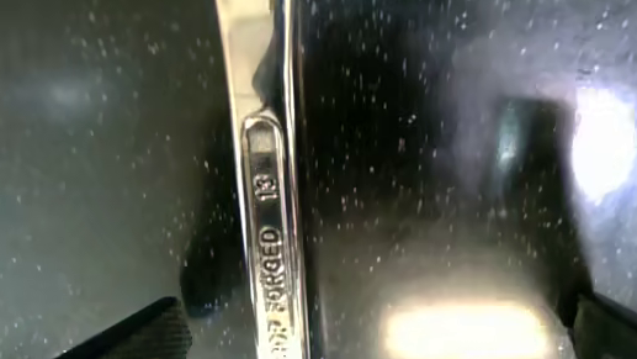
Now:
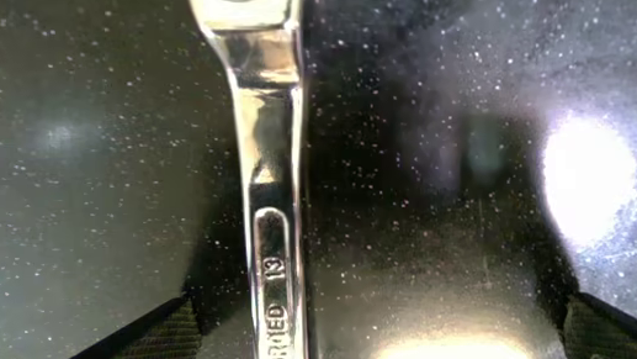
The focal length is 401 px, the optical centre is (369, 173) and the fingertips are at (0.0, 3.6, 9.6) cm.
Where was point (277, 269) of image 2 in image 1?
[270, 189]
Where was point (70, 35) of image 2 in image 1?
out of view
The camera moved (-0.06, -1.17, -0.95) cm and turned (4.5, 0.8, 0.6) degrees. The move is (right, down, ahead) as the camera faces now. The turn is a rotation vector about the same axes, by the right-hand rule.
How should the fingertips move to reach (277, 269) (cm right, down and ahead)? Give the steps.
Same point in image 1: (270, 189)
Lens distortion: small
Corrected for the turn = (270, 189) rotated by (-4.5, -0.8, -0.6) degrees = (264, 222)
Shift in y = 222 - 269 = -47 px
Pixels from centre = 222 - 173 = 49 px
Depth = (focal length * move down - pixels from centre * move ahead) / shift = (401 * (-1.17) - 49 * (-0.95)) / (-47) = (-469.17 - (-46.55)) / (-47) = -422.62 / (-47) = 9.0 cm
Right of the camera = (x - centre x) * depth / focal length = (277 - 369) * 9.0 / 401 = -2.1 cm
Down from the camera = (y - centre y) * depth / focal length = (269 - 173) * 9.0 / 401 = 2.2 cm
Offset = (right, down, depth) - fingertips = (-2.1, 2.2, 9.0) - (0.0, 3.6, 9.6) = (-2.1, -1.4, -0.6) cm
Between the fingers? maybe
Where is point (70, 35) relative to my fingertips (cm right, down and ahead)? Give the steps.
Same point in image 1: out of view, so can't triangulate
Estimated depth: about 7.9 cm
Right of the camera = (x - centre x) * depth / focal length = (70 - 369) * 7.9 / 401 = -5.9 cm
Down from the camera = (y - centre y) * depth / focal length = (35 - 173) * 7.9 / 401 = -2.7 cm
Offset = (right, down, depth) - fingertips = (-5.9, -2.7, 7.9) - (0.0, 3.6, 9.6) = (-5.9, -6.3, -1.7) cm
Between the fingers? no
